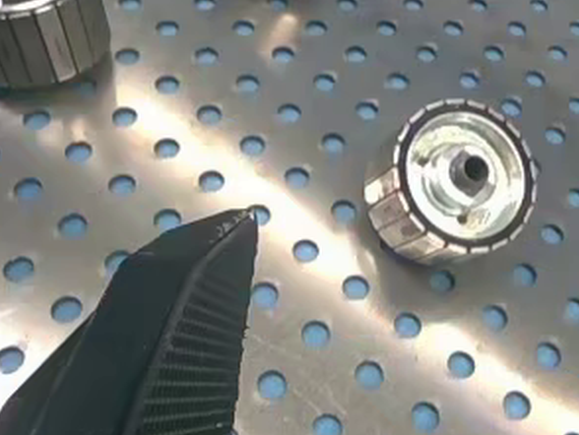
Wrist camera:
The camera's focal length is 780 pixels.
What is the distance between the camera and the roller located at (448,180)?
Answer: 18.8 centimetres.
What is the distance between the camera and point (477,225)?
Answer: 19.2 centimetres.
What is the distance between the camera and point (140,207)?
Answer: 20.9 centimetres.
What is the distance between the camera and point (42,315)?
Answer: 19.1 centimetres.
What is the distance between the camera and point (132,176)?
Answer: 21.4 centimetres.
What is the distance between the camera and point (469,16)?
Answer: 25.8 centimetres.
